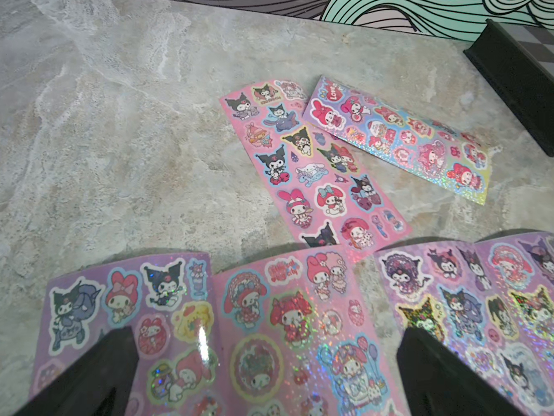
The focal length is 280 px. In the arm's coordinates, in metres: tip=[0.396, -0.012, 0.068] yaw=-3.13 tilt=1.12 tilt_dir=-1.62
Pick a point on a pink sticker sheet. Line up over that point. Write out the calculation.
Pink sticker sheet: at (505, 297)
Where the gripper would land: (250, 361)
Error right in the image ≈ 0.177 m
Error up in the image ≈ 0.039 m
Image right, in the arm's axes = (cos(yaw), sin(yaw)) = (cos(-3.13), sin(-3.13)) = (-1.000, -0.012)
Image up, in the arm's axes = (-sin(yaw), cos(yaw)) = (0.012, -1.000)
Move = error right × image right + error up × image up = 0.177 × (-1.000, -0.012) + 0.039 × (0.012, -1.000) = (-0.177, -0.041) m
Target = tip + move = (0.396, -0.012) + (-0.177, -0.041) = (0.219, -0.053) m
Length of the move = √((-0.177)² + (-0.041)²) = 0.182 m
Lined up before the move (within 0.02 m)? 0.182 ≥ 0.02, so no
